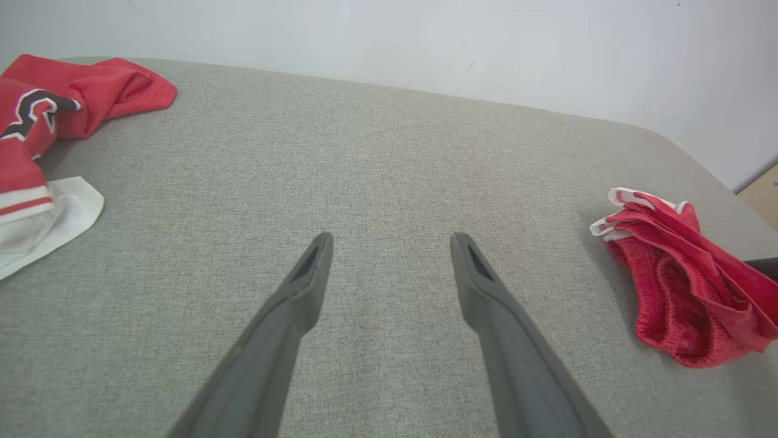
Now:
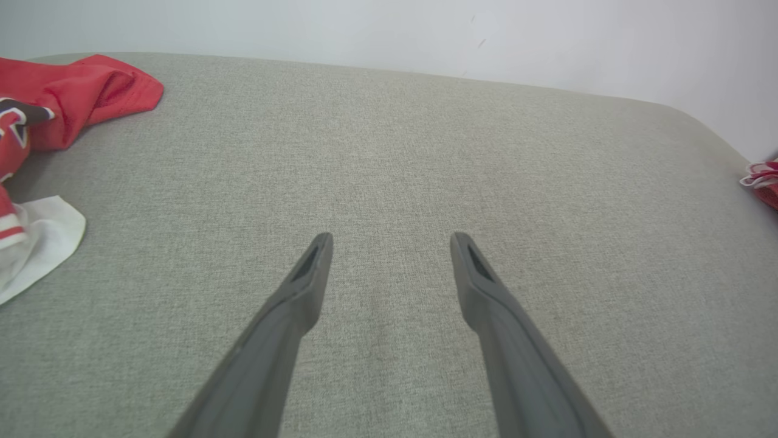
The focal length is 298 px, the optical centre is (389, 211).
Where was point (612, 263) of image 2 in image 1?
[577, 259]
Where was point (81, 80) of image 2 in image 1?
[104, 78]
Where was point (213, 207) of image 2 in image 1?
[219, 193]
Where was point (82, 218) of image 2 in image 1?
[101, 196]
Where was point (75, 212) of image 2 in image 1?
[94, 191]
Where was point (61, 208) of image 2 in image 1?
[82, 187]
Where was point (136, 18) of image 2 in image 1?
[150, 28]
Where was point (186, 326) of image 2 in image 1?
[191, 291]
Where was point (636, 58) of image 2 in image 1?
[614, 84]
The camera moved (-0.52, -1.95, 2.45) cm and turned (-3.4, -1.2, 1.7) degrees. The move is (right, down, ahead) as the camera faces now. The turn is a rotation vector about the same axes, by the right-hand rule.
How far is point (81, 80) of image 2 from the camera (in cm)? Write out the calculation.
Match in image 1: (104, 78)
Lens distortion: too large to triangulate
Depth ~ 21.3 cm
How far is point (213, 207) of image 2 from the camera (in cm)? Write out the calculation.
Match in image 1: (219, 193)
Lens distortion: small
Corrected for the turn = (219, 193) rotated by (3.4, 1.2, -1.7) degrees = (226, 180)
Parallax in y = 180 - 207 = -27 px
Pixels from centre = 180 - 211 = -31 px
Depth = (focal length * move down - pixels from centre * move ahead) / parallax = (298 * (-1.95) - (-31) * 2.45) / (-27) = (-581.1 - (-75.95)) / (-27) = -505.15 / (-27) = 18.7 cm
